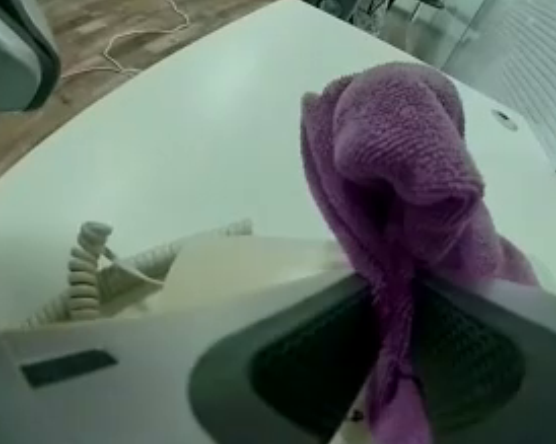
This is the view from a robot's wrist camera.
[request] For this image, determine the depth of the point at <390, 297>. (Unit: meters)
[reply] 0.105 meters
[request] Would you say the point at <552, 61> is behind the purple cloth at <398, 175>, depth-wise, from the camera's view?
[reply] yep
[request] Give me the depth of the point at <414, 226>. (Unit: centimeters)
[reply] 9.2 centimeters
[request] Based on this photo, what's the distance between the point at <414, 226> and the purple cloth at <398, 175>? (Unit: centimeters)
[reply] 1.9 centimeters
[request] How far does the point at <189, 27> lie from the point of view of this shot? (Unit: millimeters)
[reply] 1768 millimeters
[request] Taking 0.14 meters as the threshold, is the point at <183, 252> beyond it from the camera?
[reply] yep
